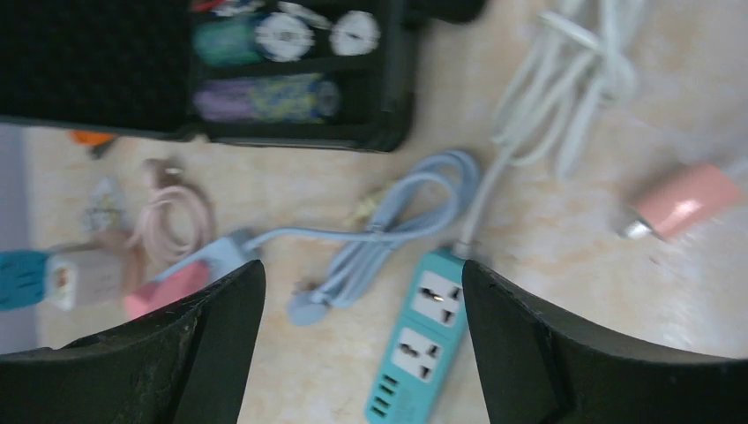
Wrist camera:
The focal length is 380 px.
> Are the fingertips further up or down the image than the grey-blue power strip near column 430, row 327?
up
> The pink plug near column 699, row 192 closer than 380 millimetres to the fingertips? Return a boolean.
true
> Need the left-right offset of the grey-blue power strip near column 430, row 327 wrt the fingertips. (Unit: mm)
right by 47 millimetres
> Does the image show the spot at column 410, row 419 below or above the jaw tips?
below
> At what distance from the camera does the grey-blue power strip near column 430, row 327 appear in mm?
291 millimetres
